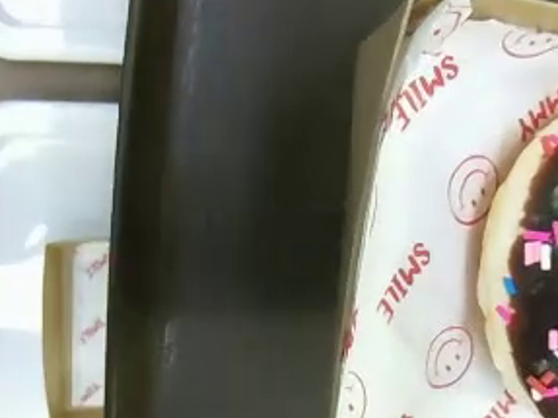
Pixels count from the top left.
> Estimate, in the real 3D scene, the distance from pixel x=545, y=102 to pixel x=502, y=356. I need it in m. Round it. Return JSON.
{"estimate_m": 0.06}
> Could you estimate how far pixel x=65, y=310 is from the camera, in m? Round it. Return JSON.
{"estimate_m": 0.43}
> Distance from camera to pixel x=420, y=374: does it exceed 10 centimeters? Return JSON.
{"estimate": true}
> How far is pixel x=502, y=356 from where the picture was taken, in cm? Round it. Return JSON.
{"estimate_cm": 15}
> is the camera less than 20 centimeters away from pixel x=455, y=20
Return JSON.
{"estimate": true}
